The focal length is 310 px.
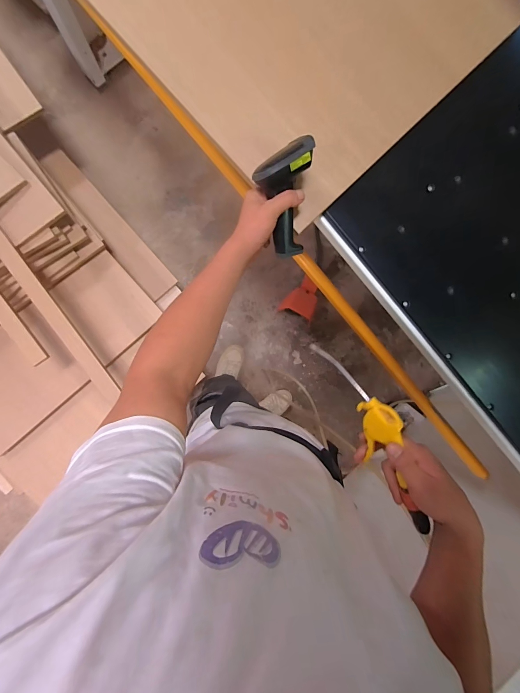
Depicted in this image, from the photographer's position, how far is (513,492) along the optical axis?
31.94 inches

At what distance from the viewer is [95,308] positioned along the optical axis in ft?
3.560

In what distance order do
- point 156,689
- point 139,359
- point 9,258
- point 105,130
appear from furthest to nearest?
point 105,130
point 9,258
point 139,359
point 156,689

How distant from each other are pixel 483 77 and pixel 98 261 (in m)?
1.081

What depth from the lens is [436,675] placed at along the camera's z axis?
0.798 feet

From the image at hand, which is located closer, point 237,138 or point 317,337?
point 237,138

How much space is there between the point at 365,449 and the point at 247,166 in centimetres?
46.6

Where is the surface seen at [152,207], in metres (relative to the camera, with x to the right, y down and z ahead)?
(-0.450, -0.583, 1.308)

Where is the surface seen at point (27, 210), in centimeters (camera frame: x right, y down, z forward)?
(-65.6, -38.4, 88.3)

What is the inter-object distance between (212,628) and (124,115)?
1593 millimetres

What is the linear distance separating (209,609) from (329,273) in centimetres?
125.9

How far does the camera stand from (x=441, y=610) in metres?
0.380

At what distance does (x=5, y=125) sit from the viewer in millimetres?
912

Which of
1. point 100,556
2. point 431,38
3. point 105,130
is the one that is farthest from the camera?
point 105,130

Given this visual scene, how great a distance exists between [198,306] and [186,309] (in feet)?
0.053

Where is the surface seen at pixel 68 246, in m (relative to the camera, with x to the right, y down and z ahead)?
(-0.604, -0.315, 0.984)

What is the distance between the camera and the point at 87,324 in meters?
1.085

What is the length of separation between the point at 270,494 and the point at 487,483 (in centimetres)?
88.0

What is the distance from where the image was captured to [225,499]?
266 mm

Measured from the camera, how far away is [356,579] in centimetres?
26.6

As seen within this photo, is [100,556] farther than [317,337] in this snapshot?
No

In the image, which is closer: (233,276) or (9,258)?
(233,276)

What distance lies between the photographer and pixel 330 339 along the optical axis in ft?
4.744
